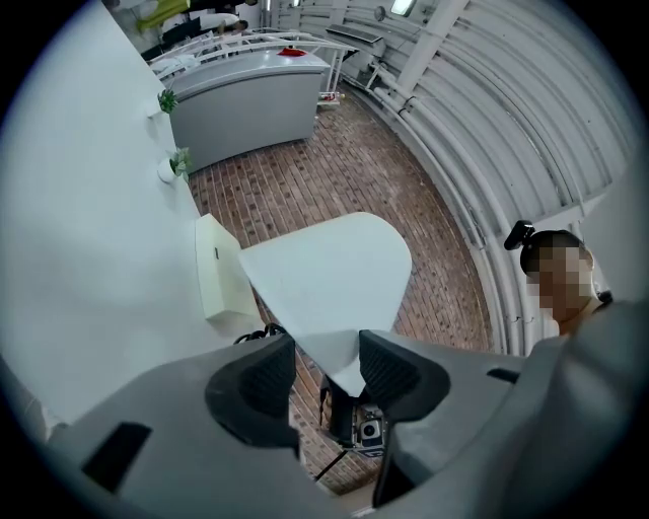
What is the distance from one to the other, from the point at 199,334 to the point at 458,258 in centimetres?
176.8

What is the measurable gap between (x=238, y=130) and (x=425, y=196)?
1.579 metres

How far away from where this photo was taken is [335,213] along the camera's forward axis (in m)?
0.994

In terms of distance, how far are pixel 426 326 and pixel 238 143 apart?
72.63 inches

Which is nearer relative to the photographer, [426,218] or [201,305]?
[201,305]

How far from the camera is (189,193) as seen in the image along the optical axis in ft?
1.318

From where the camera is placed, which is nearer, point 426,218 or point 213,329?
point 213,329

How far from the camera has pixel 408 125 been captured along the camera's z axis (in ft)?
3.822

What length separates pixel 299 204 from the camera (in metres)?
0.960

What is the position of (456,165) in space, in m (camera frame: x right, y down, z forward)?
(1.182, -0.842, 1.010)

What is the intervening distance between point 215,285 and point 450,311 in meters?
1.529

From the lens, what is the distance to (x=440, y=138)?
3.316ft

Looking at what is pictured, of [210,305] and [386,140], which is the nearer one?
[210,305]

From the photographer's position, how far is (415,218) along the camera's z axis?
3.730 ft

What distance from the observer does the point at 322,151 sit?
110.5 cm

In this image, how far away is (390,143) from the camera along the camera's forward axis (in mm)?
1322

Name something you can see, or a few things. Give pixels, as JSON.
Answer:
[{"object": "shade", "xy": [327, 275]}]

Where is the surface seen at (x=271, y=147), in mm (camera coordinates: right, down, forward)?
(-437, -882, 1022)
